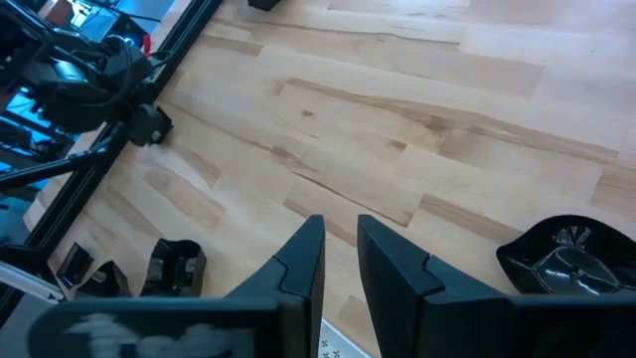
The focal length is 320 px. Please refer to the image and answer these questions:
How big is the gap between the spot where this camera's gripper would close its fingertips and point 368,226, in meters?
0.013

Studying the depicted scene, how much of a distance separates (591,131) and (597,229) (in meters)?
0.101

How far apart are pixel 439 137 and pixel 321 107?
168 millimetres

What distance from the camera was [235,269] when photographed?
41.2 centimetres

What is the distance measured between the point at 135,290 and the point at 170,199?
0.143 metres

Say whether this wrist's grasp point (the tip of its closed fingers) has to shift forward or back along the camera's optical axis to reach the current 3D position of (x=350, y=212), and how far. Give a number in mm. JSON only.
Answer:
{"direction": "forward", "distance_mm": 264}

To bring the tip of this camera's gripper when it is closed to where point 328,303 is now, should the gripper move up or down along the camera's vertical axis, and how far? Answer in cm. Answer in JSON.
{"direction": "down", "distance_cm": 11.7}

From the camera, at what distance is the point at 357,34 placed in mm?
475

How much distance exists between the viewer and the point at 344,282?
1.129 feet

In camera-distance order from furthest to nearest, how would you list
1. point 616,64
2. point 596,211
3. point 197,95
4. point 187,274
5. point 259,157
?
point 197,95 > point 259,157 > point 187,274 > point 616,64 > point 596,211

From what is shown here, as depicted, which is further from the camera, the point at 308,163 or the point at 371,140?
the point at 308,163

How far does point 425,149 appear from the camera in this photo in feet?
1.182

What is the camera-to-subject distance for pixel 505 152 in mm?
321

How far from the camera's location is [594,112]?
29.9 centimetres

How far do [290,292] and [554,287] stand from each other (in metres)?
0.281

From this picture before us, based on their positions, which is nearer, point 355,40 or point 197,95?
point 355,40

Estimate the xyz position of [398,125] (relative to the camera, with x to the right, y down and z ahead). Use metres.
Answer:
(0.098, -0.061, 0.387)

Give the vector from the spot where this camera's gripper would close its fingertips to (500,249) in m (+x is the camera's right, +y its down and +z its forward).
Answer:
(0.144, 0.043, 0.163)

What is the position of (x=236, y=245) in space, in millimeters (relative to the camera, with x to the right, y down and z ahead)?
(-107, 90, 427)

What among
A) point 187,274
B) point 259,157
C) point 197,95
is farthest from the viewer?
point 197,95

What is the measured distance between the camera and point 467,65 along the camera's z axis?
1.234ft

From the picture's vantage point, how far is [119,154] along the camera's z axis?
64.0 cm

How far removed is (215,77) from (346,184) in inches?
14.10

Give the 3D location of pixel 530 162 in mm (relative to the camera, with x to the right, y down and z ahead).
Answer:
(204, -13, 308)

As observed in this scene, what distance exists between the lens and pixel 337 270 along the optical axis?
35.3 cm

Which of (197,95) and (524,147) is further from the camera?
(197,95)

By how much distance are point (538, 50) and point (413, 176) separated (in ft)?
0.623
